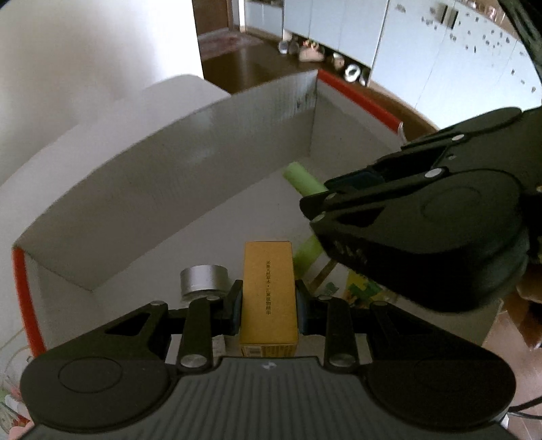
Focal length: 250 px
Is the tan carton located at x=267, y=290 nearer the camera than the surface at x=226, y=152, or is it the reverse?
The tan carton located at x=267, y=290, I think.
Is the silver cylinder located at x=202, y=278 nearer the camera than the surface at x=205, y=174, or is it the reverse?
The silver cylinder located at x=202, y=278, I think.
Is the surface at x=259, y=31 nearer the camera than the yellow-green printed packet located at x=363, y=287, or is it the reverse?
The yellow-green printed packet located at x=363, y=287, I think.
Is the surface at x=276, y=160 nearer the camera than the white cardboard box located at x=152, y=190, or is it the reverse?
The white cardboard box located at x=152, y=190, I think.
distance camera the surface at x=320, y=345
Looks like 17.9 centimetres.
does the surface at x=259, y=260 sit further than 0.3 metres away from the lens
No
